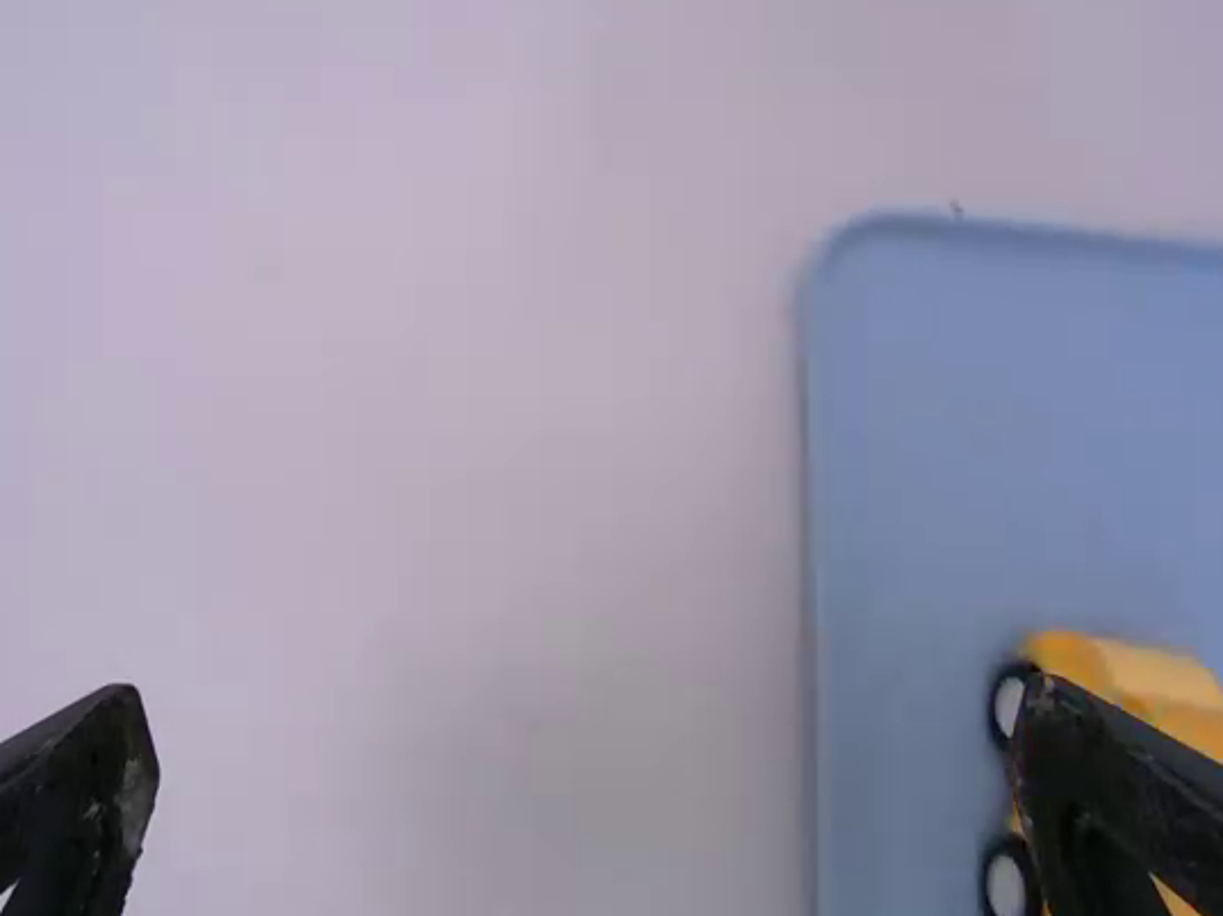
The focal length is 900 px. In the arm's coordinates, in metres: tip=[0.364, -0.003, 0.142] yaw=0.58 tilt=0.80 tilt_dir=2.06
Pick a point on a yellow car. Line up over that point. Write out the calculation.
Yellow car: at (1171, 691)
Going straight down, the gripper lands at: (536, 725)
Error right in the picture: about 0.168 m
Error up in the picture: about 0.006 m
Picture right, in the arm's axes = (cos(yaw), sin(yaw)) = (cos(0.58), sin(0.58)) = (0.836, 0.548)
Picture up, in the arm's axes = (-sin(yaw), cos(yaw)) = (-0.548, 0.836)
Move = error right * picture right + error up * picture up = 0.168 * (0.836, 0.548) + 0.006 * (-0.548, 0.836) = (0.137, 0.097) m
Goal = tip + move = (0.364, -0.003) + (0.137, 0.097) = (0.501, 0.094) m
Length of the move = sqrt(0.137^2 + 0.097^2) = 0.168 m
Lined up before the move (within 0.02 m)? 0.168 >= 0.02, so no
